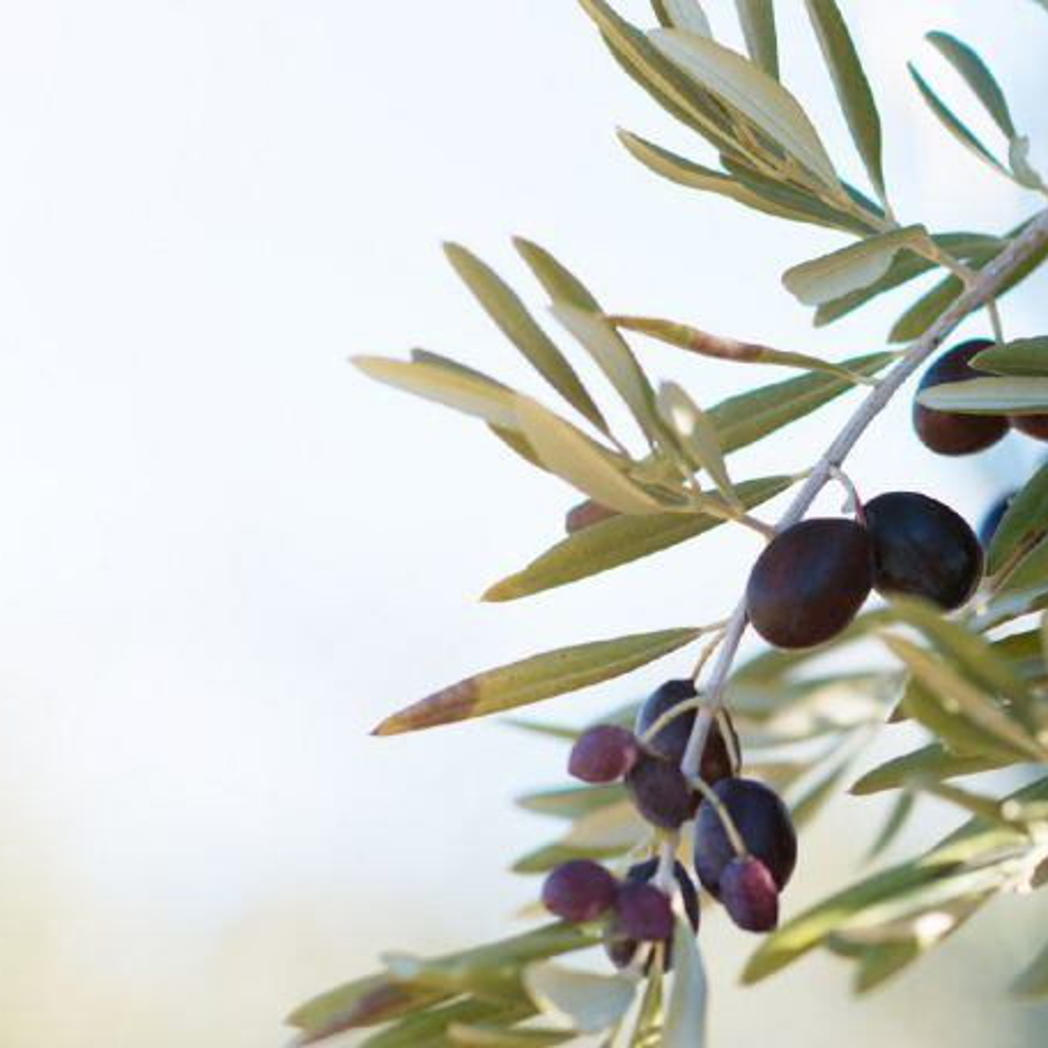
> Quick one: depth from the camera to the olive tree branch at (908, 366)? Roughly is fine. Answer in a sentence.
Along the camera's viewing axis, the olive tree branch at (908, 366) is 0.49m out.
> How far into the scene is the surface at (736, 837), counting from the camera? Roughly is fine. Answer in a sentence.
The depth at the surface at (736, 837) is 0.45m.
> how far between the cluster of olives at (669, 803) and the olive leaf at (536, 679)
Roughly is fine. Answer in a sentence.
The distance separating the cluster of olives at (669, 803) and the olive leaf at (536, 679) is roughly 0.04m.
